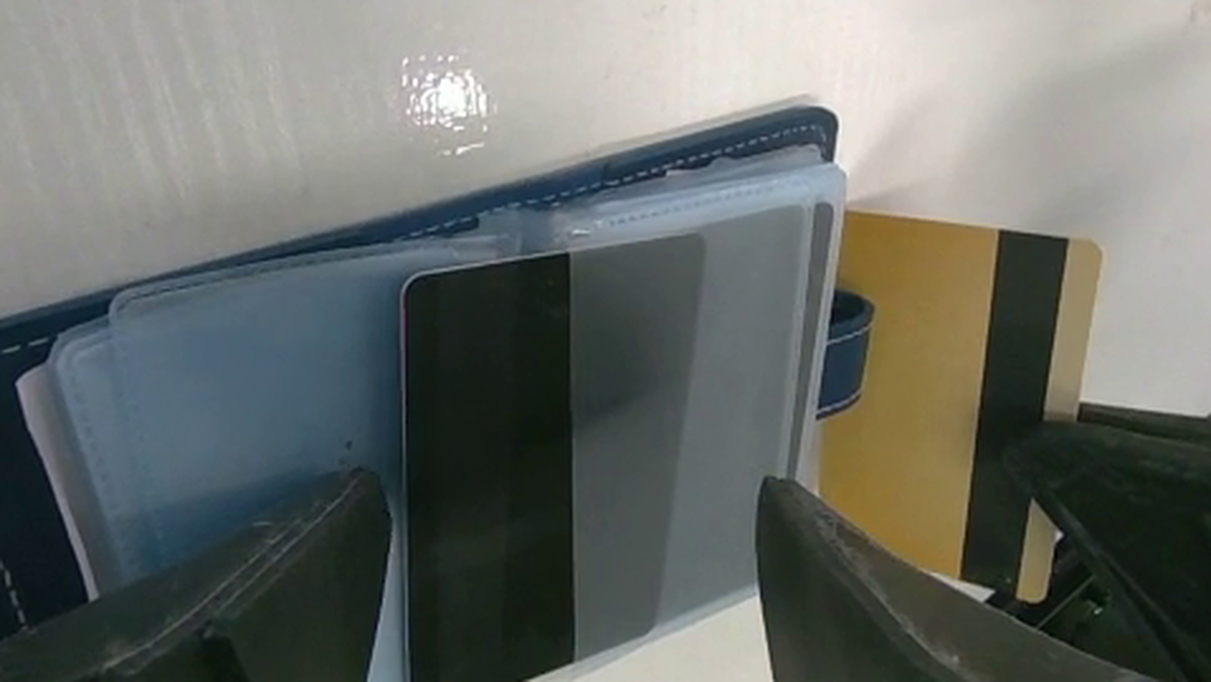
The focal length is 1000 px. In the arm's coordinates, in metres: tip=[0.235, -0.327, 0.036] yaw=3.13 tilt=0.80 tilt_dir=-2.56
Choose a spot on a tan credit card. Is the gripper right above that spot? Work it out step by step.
Tan credit card: at (981, 325)
Going straight down, the gripper lands at: (504, 444)
Offset right in the image ≈ 0.102 m
Offset up in the image ≈ 0.000 m
Image right, in the arm's axes = (cos(yaw), sin(yaw)) = (cos(3.13), sin(3.13)) = (-1.000, 0.012)
Image up, in the arm's axes = (-sin(yaw), cos(yaw)) = (-0.012, -1.000)
Move = offset right * image right + offset up * image up = 0.102 * (-1.000, 0.012) + 0.000 * (-0.012, -1.000) = (-0.102, 0.001) m
New position = tip + move = (0.235, -0.327) + (-0.102, 0.001) = (0.133, -0.326) m
Distance to move = sqrt((-0.102)^2 + 0.001^2) = 0.102 m
Lined up (within 0.02 m)? 0.102 >= 0.02, so no
